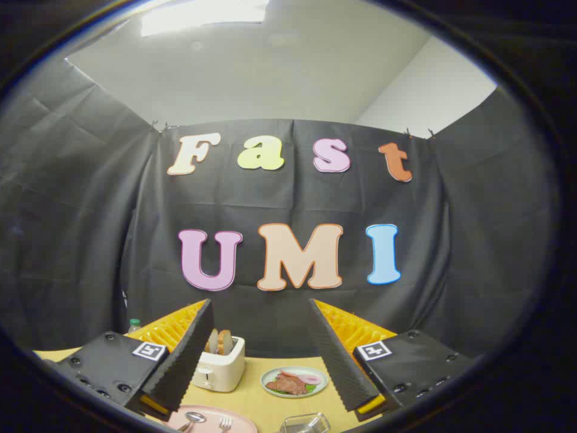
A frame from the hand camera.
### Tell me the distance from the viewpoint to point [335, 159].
around 100.7 centimeters

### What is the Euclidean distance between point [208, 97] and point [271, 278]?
around 238.2 centimeters

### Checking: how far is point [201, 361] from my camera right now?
around 30.7 centimeters

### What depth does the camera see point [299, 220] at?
around 86.6 centimeters

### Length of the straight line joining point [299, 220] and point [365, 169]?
around 49.2 centimeters

